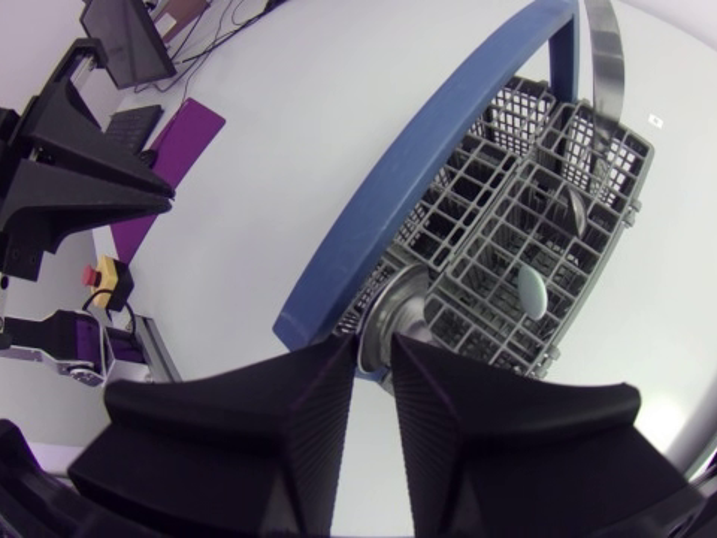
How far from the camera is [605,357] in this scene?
224 millimetres

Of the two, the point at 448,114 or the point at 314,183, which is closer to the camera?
the point at 448,114

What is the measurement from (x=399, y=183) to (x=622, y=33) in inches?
20.00

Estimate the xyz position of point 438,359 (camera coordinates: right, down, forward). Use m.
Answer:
(0.019, 0.022, 0.077)

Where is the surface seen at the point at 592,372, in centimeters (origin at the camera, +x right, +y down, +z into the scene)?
(19.3, 9.0, 22.6)

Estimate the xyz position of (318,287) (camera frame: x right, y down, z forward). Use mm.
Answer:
(-12, 6, 102)

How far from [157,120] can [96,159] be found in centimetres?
80.0

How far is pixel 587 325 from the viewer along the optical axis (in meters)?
0.239

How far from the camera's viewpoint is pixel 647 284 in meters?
0.221

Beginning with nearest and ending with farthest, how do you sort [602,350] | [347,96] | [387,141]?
[602,350] → [387,141] → [347,96]

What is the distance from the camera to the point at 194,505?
0.100 feet

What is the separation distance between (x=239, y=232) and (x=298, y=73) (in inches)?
11.51

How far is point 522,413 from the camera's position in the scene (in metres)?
0.042

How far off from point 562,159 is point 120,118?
3.899ft

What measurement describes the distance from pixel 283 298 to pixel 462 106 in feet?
1.022

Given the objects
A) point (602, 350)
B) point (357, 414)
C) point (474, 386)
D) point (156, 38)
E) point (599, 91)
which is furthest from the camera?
point (156, 38)

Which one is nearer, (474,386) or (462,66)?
(474,386)

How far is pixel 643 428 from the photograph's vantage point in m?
0.189

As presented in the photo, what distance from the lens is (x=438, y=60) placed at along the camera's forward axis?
0.387 metres

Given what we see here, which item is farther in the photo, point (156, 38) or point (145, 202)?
point (156, 38)

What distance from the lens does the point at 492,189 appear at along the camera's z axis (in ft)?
0.610

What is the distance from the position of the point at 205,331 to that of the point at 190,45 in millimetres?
984

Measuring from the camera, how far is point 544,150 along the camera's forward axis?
0.176m
